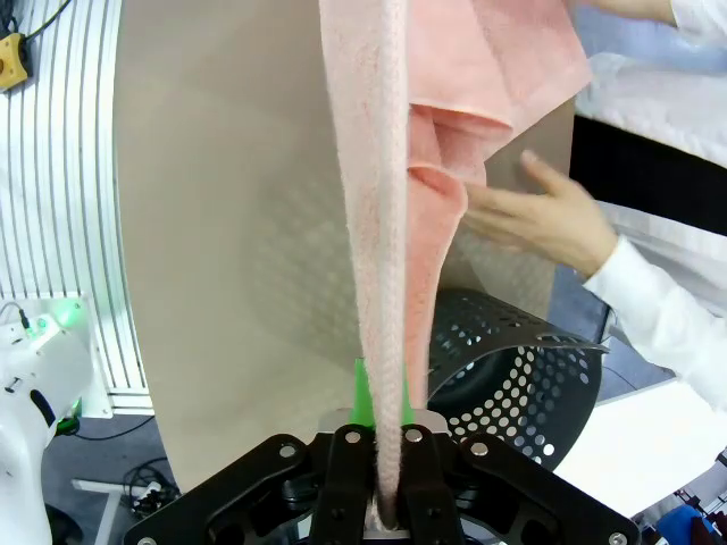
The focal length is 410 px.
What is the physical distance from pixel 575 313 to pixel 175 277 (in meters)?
1.775

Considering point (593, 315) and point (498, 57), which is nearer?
point (498, 57)

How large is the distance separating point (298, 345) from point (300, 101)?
0.994ft

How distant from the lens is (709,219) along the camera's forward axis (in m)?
0.325

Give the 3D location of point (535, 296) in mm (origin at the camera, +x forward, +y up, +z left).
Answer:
(585, -26, -257)

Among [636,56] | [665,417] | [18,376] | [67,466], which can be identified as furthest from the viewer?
[67,466]

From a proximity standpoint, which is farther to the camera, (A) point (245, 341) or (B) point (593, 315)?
(B) point (593, 315)

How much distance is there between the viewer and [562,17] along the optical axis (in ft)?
1.424

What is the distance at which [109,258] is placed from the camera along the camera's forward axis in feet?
1.850

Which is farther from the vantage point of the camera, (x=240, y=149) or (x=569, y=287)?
(x=569, y=287)

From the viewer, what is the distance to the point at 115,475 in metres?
1.559

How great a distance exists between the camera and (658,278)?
341mm

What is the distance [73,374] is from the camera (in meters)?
0.537

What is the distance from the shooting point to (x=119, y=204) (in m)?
0.419

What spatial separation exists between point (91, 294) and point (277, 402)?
1.181 feet

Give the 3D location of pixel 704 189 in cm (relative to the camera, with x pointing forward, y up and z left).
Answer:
(32.1, 9.6, -36.0)

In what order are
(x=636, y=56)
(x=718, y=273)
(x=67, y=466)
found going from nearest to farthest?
(x=718, y=273)
(x=636, y=56)
(x=67, y=466)

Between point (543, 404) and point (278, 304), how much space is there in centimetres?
37.3

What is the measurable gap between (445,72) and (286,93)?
0.579 feet

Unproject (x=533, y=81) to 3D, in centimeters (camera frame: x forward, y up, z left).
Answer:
(46.2, 25.8, -21.9)

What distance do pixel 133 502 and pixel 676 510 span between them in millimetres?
3098

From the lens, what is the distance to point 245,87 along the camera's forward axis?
1.351 ft

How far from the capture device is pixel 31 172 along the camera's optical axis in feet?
1.597
